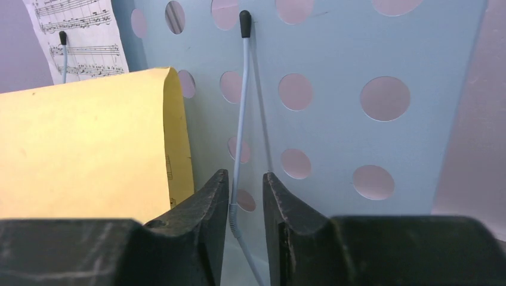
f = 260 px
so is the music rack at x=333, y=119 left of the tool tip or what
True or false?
false
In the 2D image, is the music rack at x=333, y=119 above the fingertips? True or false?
true
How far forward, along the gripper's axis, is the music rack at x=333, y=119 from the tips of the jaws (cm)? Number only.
1.0
